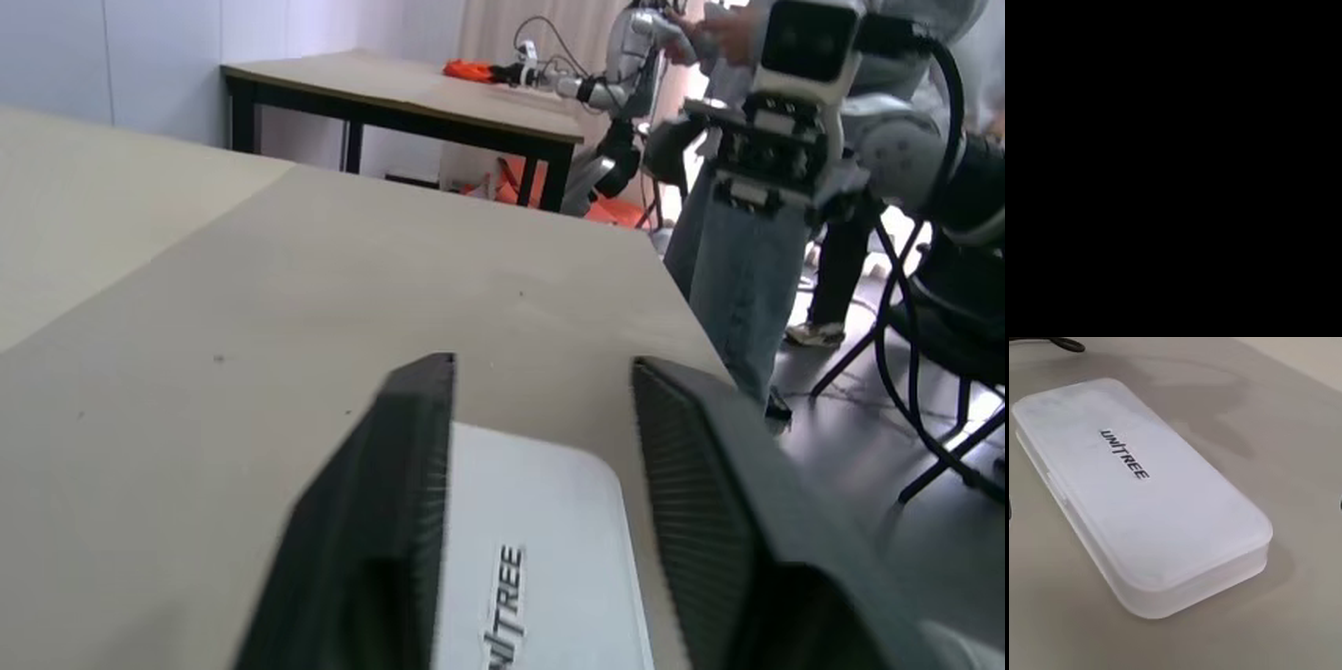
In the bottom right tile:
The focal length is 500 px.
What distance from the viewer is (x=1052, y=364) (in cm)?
45.3

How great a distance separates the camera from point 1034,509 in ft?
1.01

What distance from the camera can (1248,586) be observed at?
0.27 meters

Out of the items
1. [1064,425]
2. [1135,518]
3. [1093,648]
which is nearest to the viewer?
[1093,648]

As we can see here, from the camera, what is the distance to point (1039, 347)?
0.48 m

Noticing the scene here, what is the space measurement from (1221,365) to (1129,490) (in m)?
0.23

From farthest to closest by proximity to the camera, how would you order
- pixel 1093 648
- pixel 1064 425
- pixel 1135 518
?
pixel 1064 425 > pixel 1135 518 > pixel 1093 648

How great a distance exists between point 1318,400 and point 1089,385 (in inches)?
7.65

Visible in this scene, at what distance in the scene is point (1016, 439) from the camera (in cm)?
36.6

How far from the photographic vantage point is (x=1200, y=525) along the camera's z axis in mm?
270

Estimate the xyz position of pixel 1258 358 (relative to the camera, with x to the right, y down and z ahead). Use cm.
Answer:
(8.2, -14.4, 49.0)

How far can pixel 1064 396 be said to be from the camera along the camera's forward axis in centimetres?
37.5

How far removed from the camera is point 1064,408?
14.21 inches

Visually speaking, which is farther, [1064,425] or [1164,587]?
[1064,425]

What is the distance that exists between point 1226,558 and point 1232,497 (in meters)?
0.05

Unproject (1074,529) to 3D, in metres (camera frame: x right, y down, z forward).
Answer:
(-0.059, 0.015, 0.288)

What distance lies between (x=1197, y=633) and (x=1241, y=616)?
0.95 inches

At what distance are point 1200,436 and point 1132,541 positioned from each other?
0.464ft

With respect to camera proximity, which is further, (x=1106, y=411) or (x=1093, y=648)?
(x=1106, y=411)

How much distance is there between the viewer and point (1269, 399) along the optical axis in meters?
0.42

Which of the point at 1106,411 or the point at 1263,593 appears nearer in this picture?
the point at 1263,593

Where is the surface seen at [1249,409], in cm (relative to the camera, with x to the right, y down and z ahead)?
(6.0, -7.7, 40.5)

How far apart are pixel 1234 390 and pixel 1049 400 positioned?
0.528 feet
